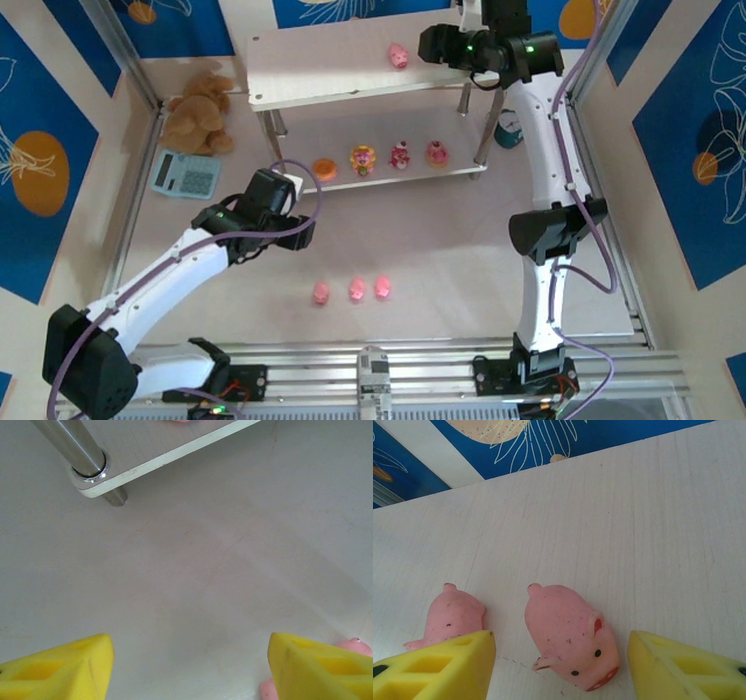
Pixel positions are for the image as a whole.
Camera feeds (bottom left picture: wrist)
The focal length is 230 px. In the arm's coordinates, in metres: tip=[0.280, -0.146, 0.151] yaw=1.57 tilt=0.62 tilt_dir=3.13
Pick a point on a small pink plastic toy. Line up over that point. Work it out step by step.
Small pink plastic toy: at (353, 644)
Spot straight below the gripper: (189, 619)
Error right in the picture ≈ 0.150 m
Error up in the picture ≈ -0.024 m
Picture right, in the arm's axes = (cos(yaw), sin(yaw)) = (cos(1.57), sin(1.57)) = (0.001, 1.000)
Picture up, in the arm's axes = (-sin(yaw), cos(yaw)) = (-1.000, 0.001)
Move = error right × picture right + error up × picture up = 0.150 × (0.001, 1.000) + (-0.024) × (-1.000, 0.001) = (0.024, 0.150) m
Goal = tip + move = (0.280, -0.146) + (0.024, 0.150) = (0.304, 0.004) m
Length of the move = √(0.024² + 0.150²) = 0.152 m
Lined up before the move (within 0.02 m)? 0.152 ≥ 0.02, so no
